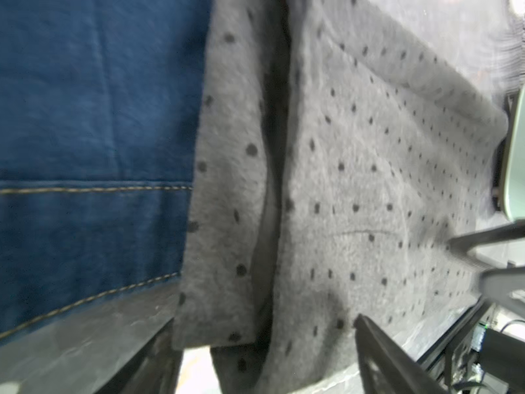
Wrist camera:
How far must the jaws travel forward to reach the level of the denim? Answer in centimetres.
Answer:
1.8 cm along the approach axis.
In order to align with the denim, should the arm translate left or right?
Answer:
Should be left.
In the end effector frame, what up/down move lines me up with the denim? Answer in centimetres.
Answer:
Go 8.8 cm up.
